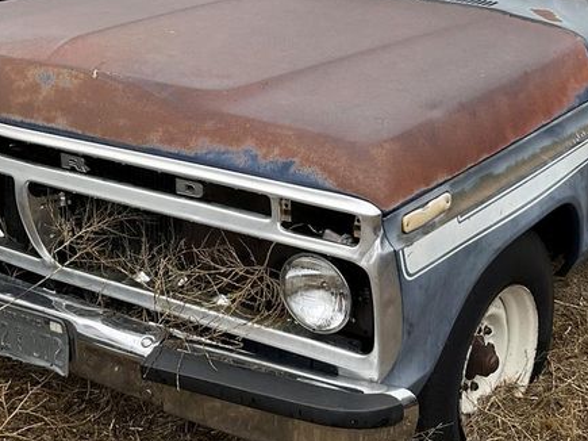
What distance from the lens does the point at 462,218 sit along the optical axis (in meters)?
2.43

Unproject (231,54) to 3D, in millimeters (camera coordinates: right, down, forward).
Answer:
(-164, -437, 2689)

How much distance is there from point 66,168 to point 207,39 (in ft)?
1.83

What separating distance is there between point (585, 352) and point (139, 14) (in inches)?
74.8

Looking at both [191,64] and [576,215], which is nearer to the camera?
[191,64]

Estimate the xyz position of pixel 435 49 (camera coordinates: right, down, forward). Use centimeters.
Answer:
(39, -47, 279)

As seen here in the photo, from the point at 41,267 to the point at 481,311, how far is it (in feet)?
3.81

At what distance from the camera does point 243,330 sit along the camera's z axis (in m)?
2.41

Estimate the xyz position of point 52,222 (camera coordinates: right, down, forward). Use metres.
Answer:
(-0.63, 0.00, 2.72)

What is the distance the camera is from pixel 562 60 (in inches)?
114

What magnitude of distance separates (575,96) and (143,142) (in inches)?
50.5

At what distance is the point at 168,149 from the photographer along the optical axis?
236 centimetres

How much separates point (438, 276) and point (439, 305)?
0.08 m

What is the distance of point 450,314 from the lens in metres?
2.47

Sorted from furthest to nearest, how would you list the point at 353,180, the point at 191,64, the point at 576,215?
the point at 576,215 → the point at 191,64 → the point at 353,180

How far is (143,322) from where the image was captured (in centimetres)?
256

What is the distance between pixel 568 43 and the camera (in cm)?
299

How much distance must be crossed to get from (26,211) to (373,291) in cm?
102

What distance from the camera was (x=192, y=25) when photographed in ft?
9.84

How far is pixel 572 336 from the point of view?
368cm

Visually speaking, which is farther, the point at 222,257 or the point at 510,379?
the point at 510,379

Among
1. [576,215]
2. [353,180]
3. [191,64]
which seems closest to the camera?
[353,180]

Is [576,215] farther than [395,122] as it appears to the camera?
Yes
